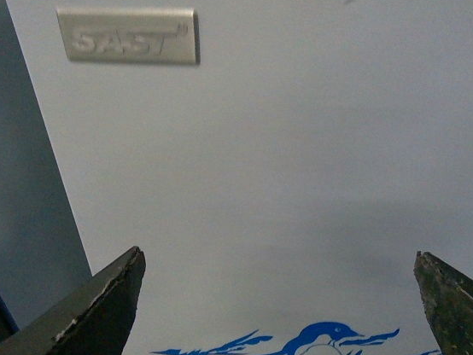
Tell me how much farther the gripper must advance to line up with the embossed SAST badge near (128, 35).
About 129 mm
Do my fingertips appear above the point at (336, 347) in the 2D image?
Yes
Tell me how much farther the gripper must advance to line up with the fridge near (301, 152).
About 116 mm
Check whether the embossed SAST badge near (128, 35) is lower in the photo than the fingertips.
No
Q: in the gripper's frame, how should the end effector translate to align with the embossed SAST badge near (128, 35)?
Left 76 mm, up 50 mm
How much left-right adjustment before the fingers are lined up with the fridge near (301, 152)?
Right 24 mm
